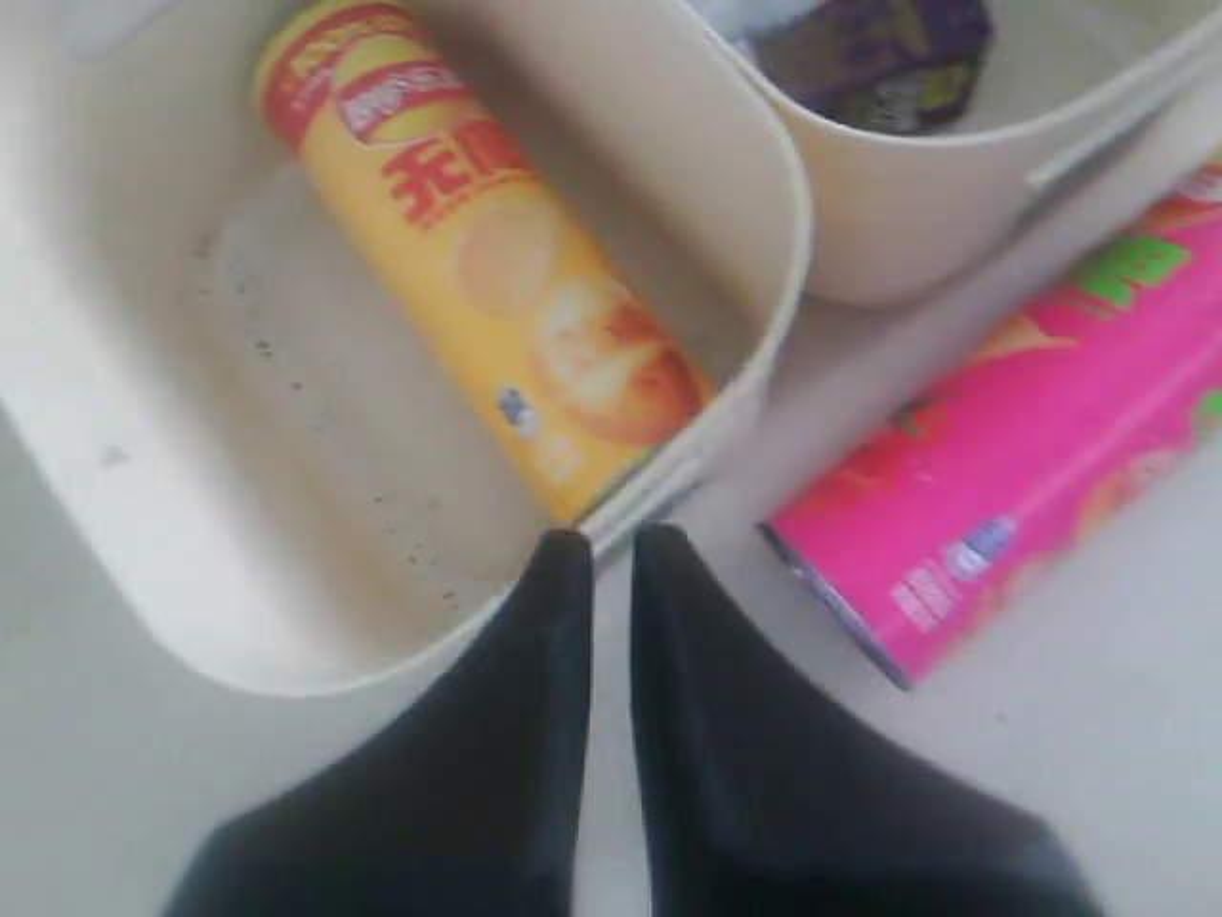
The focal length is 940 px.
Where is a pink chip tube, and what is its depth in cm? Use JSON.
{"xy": [1041, 478], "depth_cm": 26.4}
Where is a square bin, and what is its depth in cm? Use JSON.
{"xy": [898, 211], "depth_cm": 24.4}
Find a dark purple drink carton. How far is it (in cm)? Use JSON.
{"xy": [879, 48], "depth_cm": 33.0}
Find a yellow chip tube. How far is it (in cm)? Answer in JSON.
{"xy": [478, 249], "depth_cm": 27.8}
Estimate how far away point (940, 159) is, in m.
0.216
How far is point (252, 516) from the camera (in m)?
0.296
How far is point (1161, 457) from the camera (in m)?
0.270
